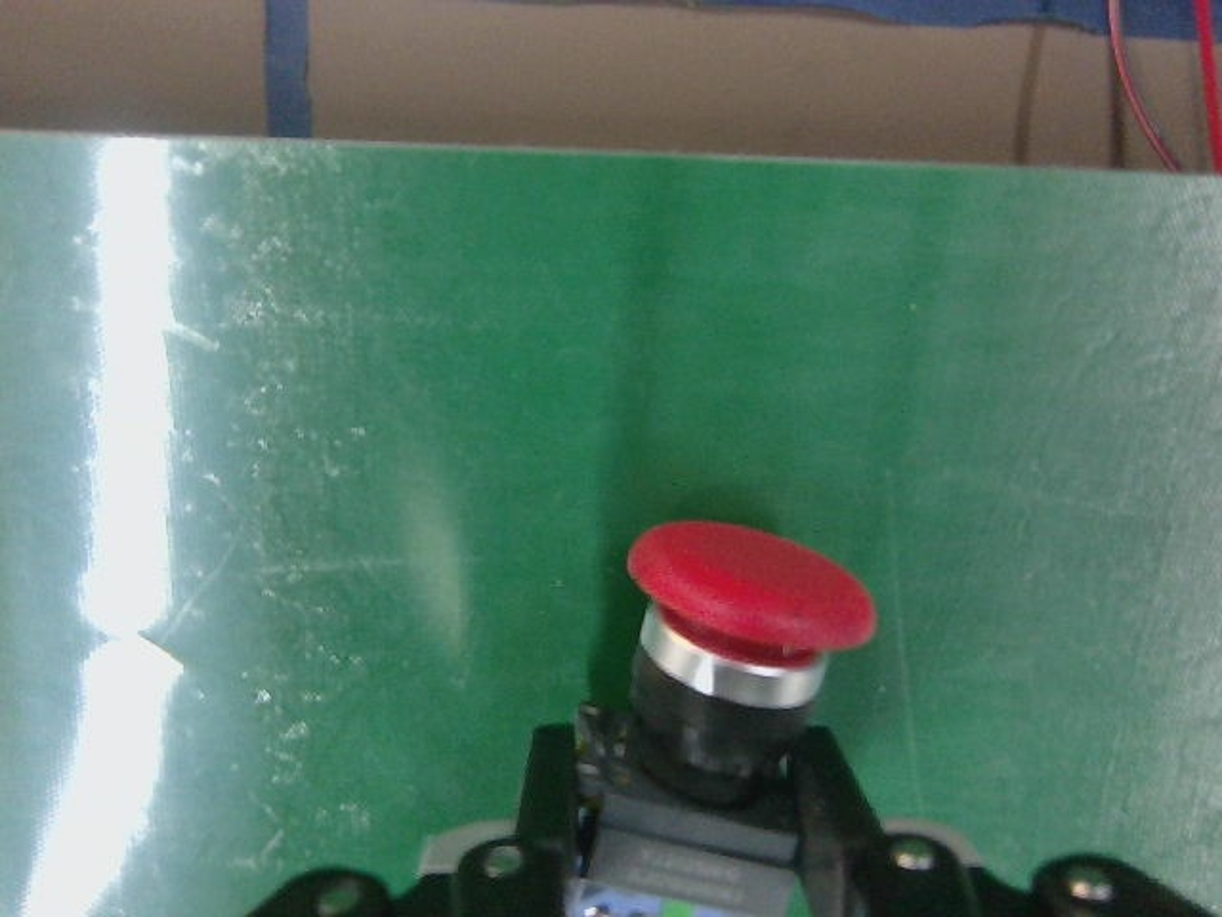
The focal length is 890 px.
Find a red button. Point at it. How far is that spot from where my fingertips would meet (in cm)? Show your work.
Where the fingertips would meet: at (680, 778), depth ≈ 16.0 cm
Red button: at (753, 597), depth ≈ 13.2 cm
Ahead = object depth - fingertip depth = 13.2 - 16.0 = -2.8 cm
Right of the fingertips ≈ 0.9 cm
Down from the fingertips ≈ -3.7 cm
Straight-line distance = √(ahead² + right² + down²) = √((-2.8)² + 0.9² + (-3.7)²) = 4.7 cm
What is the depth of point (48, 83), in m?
0.200
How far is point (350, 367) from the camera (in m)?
0.150
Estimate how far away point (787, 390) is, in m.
0.152
